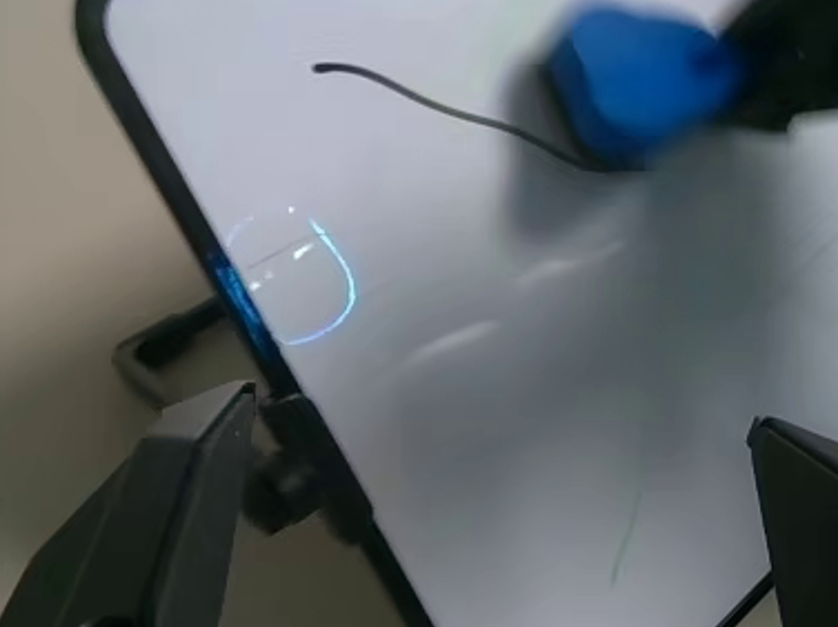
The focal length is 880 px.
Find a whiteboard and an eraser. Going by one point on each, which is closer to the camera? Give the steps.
Whiteboard: at (765, 321), depth: about 24.5 cm
Eraser: at (634, 81), depth: about 19.3 cm
Depths: 19.3 < 24.5
Answer: eraser
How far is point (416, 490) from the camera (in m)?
0.189
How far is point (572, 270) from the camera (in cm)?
20.6
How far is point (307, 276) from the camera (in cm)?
17.0
